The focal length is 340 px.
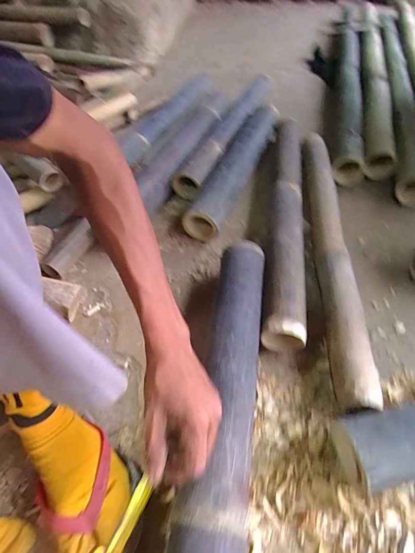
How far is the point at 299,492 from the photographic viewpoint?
406 millimetres

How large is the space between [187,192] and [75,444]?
1.852ft

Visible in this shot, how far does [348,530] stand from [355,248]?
45.3cm

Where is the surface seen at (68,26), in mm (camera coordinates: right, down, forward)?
(-559, -1006, 1348)

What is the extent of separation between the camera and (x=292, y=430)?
1.460ft

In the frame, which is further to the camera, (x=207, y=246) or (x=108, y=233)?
(x=207, y=246)

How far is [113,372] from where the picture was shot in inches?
10.72

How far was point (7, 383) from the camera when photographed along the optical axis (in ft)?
0.975

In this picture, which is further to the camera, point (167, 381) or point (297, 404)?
point (297, 404)

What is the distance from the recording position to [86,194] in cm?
32.9

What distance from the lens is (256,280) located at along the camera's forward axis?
1.757 ft

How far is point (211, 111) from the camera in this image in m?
0.963

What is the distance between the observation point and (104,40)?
1.388 metres

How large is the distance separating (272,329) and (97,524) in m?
0.314

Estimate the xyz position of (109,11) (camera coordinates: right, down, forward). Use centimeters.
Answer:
(-41.7, -112.4, 142.4)

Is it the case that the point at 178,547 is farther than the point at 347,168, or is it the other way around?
the point at 347,168

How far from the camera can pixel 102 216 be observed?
331 millimetres

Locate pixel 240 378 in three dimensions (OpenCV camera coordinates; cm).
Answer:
(4.0, 12.7, 41.7)

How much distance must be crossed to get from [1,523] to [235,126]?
2.991ft

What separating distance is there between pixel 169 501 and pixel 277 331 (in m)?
0.256

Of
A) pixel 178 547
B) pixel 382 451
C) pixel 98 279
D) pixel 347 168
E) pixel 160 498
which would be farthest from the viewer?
pixel 347 168

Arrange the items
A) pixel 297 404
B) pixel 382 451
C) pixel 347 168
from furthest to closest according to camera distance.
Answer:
pixel 347 168
pixel 297 404
pixel 382 451

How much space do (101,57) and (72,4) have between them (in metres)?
0.244
